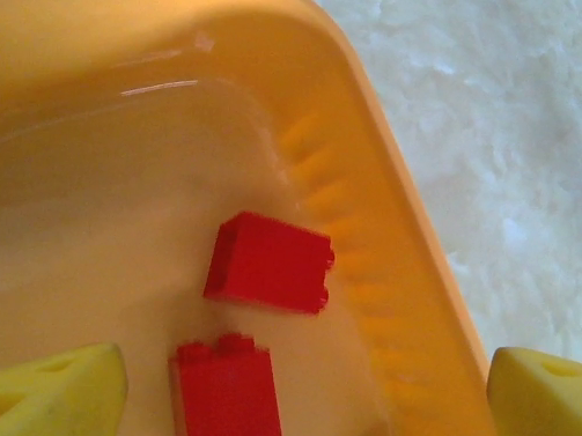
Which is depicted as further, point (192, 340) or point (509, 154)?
point (509, 154)

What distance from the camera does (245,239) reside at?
16.9cm

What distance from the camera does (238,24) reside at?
169 millimetres

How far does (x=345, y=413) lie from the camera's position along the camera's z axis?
20.5cm

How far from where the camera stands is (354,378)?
209mm

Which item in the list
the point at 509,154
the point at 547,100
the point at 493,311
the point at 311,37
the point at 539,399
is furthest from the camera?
the point at 547,100

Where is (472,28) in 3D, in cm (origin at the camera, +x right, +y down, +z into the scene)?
(12.0, -12.5, 29.1)

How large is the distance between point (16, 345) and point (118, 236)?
50 mm

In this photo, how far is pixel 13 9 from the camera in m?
0.129

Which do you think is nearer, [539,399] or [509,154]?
[539,399]

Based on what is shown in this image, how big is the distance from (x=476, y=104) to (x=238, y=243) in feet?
0.631

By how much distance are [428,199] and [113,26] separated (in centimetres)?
17.6

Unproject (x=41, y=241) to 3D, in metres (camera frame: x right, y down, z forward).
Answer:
(-0.092, 0.009, 0.170)

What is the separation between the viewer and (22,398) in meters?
0.071

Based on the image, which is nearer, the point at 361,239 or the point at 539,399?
the point at 539,399

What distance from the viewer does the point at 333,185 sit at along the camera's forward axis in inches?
7.56

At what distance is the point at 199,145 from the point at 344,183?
66 millimetres

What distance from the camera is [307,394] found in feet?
0.655

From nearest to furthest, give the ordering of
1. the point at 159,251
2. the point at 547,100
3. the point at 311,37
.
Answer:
1. the point at 311,37
2. the point at 159,251
3. the point at 547,100

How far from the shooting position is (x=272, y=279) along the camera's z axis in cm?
17.1

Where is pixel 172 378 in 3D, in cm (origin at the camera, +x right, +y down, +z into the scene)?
(-4.4, 5.9, 17.1)

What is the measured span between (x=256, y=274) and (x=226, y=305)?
3.3 centimetres

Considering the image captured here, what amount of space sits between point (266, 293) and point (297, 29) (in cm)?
9.8
